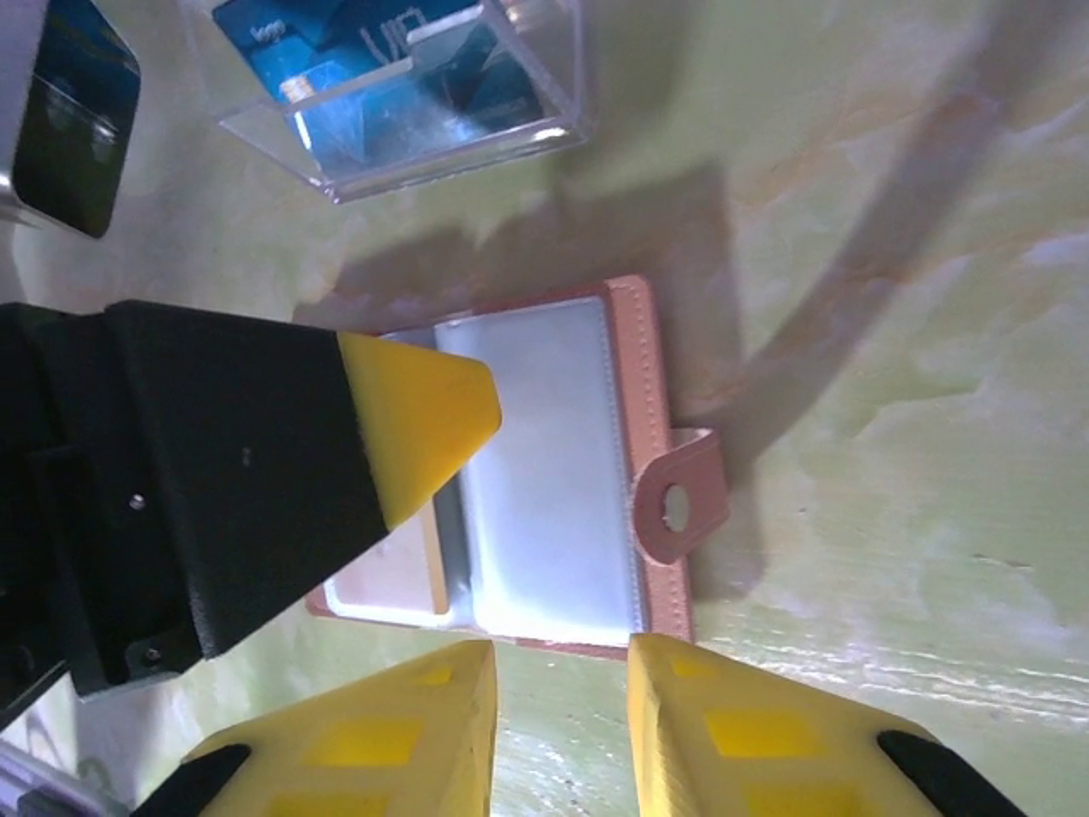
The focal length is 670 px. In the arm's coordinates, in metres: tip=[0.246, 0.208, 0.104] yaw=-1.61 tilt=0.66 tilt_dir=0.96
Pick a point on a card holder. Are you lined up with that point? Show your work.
Card holder: pixel (545, 494)
Spot straight below the gripper: (716, 548)
Offset right in the picture ≈ -0.053 m
Offset up in the picture ≈ 0.004 m
Picture right, in the arm's axes = (cos(yaw), sin(yaw)) = (cos(-1.61), sin(-1.61)) = (-0.039, -0.999)
Picture up, in the arm's axes = (-sin(yaw), cos(yaw)) = (0.999, -0.039)
Move = offset right × picture right + offset up × picture up = -0.053 × (-0.039, -0.999) + 0.004 × (0.999, -0.039) = (0.006, 0.053) m
New position = tip + move = (0.246, 0.208) + (0.006, 0.053) = (0.252, 0.261) m
Length of the move = √(0.006² + 0.053²) = 0.053 m
Lined up (within 0.02 m)? 0.053 ≥ 0.02, so no
